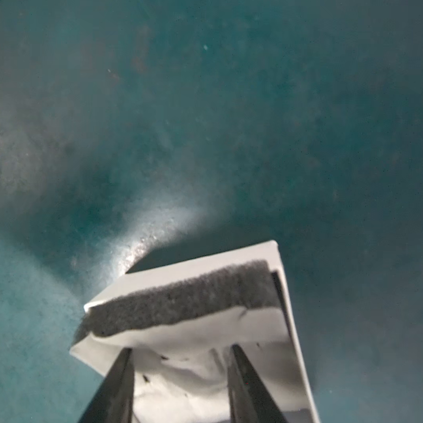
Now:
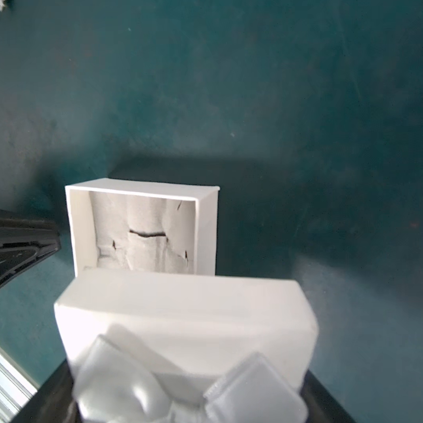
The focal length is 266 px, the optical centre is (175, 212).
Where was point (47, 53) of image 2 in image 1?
[72, 58]
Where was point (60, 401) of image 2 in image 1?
on the gripper
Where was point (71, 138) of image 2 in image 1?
[93, 172]
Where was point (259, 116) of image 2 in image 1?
[372, 181]
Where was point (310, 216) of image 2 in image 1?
out of view
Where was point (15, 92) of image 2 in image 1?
[13, 101]
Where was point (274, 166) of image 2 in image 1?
[384, 242]
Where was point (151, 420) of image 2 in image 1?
out of view
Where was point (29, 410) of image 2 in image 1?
on the gripper
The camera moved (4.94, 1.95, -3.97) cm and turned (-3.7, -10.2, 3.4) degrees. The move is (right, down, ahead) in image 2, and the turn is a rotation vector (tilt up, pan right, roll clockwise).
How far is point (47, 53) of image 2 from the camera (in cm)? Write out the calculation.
Same point in image 1: (72, 58)
Lens distortion: small, but non-square pixels can throw off triangulation
Depth ≈ 16.3 cm
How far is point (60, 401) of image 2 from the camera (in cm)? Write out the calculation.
Same point in image 1: it moves with the camera, so can't triangulate
Depth ≈ 7.6 cm
